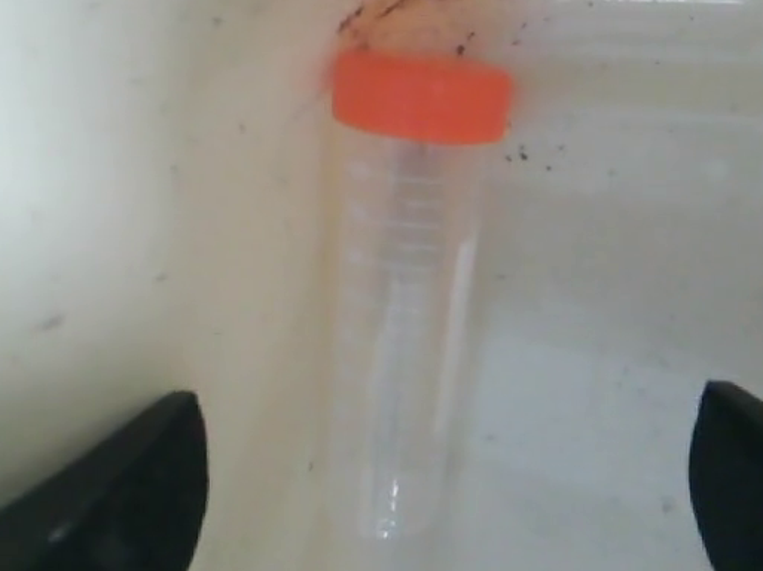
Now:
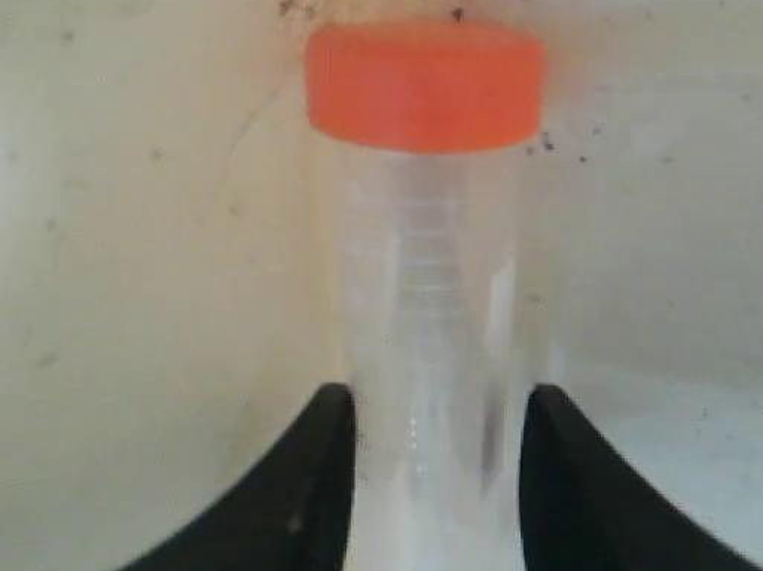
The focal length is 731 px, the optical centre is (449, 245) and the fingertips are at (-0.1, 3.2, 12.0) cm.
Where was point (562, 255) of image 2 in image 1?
[528, 241]
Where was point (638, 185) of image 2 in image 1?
[586, 191]
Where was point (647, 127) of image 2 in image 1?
[596, 149]
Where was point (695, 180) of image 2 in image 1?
[627, 192]
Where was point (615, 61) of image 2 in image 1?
[577, 98]
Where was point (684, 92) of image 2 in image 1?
[625, 126]
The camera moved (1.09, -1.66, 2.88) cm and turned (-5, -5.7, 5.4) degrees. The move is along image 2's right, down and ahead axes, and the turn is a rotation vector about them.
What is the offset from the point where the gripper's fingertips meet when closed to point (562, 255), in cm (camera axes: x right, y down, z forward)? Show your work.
Same point in image 1: (528, 241)
Lens distortion: small
Without the rotation = (528, 241) rotated by (5, 5.7, -5.4) degrees = (599, 165)
Parallax in y = 165 − 255 = -90 px
Pixels from centre = 165 − 245 = -80 px
Depth = (focal length × move down − pixels from centre × move ahead) ÷ parallax = (731 × (-1.66) − (-80) × 2.88) ÷ (-90) = (-1213.46 − (-230.4)) ÷ (-90) = -983.06 ÷ (-90) = 10.9 cm
Right of the camera = (x − centre x) × depth ÷ focal length = (562 − 449) × 10.9 ÷ 731 = 1.7 cm
Down from the camera = (y − centre y) × depth ÷ focal length = (255 − 245) × 10.9 ÷ 731 = 0.1 cm
From the fingertips = (right, down, depth) − fingertips = (1.7, 0.1, 10.9) − (-0.1, 3.2, 12.0) = (1.8, -3.1, -1.1) cm
Would the fingertips close on that exact spot? no
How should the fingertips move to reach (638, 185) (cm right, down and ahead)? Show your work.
Same point in image 1: (586, 191)
Lens distortion: small
Without the rotation = (586, 191) rotated by (5, 5.7, -5.4) degrees = (656, 108)
Parallax in y = 108 − 185 = -77 px
Pixels from centre = 108 − 245 = -137 px
Depth = (focal length × move down − pixels from centre × move ahead) ÷ parallax = (731 × (-1.66) − (-137) × 2.88) ÷ (-77) = (-1213.46 − (-394.56)) ÷ (-77) = -818.9 ÷ (-77) = 10.6 cm
Right of the camera = (x − centre x) × depth ÷ focal length = (638 − 449) × 10.6 ÷ 731 = 2.7 cm
Down from the camera = (y − centre y) × depth ÷ focal length = (185 − 245) × 10.6 ÷ 731 = -0.9 cm
From the fingertips = (right, down, depth) − fingertips = (2.7, -0.9, 10.6) − (-0.1, 3.2, 12.0) = (2.8, -4.1, -1.4) cm
Would the fingertips close on that exact spot? no
